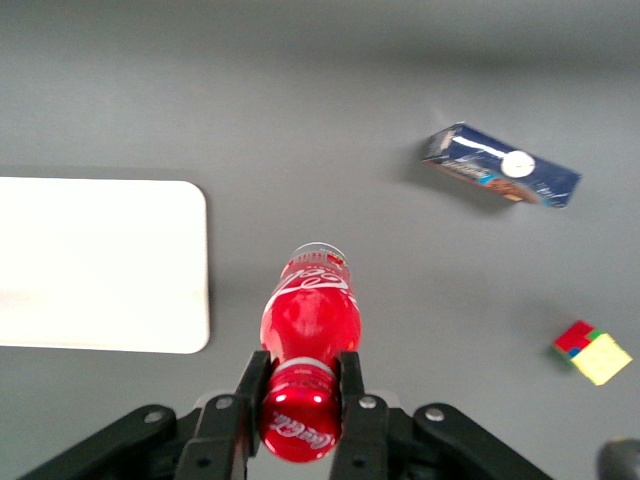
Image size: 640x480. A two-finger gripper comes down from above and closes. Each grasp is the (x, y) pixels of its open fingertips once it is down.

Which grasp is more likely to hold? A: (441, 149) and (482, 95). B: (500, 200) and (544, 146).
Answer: B

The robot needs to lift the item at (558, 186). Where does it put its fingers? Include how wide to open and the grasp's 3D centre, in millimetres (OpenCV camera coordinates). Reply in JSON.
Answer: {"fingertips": [[489, 193], [515, 137]], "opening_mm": 72, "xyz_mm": [213, -90, 461]}

